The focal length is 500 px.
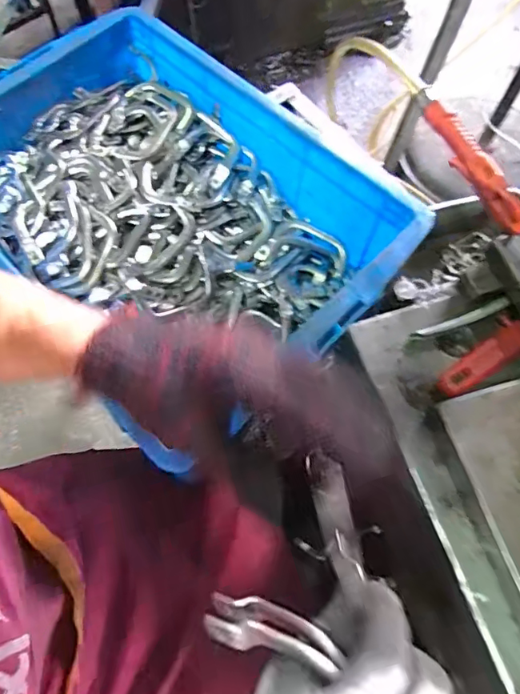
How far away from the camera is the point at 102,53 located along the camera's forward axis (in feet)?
1.997

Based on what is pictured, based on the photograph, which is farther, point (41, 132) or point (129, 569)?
point (41, 132)

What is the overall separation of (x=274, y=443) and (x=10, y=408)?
1.133m

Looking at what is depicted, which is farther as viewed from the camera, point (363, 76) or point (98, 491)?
point (363, 76)

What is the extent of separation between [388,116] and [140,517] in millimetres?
1065

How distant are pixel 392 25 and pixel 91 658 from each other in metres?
1.914

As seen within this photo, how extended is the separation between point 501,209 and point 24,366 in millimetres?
367

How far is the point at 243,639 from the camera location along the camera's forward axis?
273 millimetres

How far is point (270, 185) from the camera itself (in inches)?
24.11

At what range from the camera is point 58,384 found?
122.6cm

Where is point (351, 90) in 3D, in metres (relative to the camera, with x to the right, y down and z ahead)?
(0.309, -0.875, 1.641)

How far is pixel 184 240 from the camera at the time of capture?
1.904ft

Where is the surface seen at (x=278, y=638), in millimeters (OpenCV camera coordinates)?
(8, 140, 265)

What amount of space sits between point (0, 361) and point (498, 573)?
1.225 ft

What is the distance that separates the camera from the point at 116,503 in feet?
1.730

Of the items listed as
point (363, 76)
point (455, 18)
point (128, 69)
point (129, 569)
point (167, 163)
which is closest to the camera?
point (129, 569)

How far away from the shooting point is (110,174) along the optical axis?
0.563 meters

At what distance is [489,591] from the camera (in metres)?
0.376

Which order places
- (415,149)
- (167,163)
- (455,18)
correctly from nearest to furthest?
1. (167,163)
2. (455,18)
3. (415,149)

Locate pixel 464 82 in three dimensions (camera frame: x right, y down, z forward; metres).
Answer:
(0.748, -0.981, 1.805)

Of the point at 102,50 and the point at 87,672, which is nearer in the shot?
the point at 87,672

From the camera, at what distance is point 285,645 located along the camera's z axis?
264mm

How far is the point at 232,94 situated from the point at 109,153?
162 millimetres
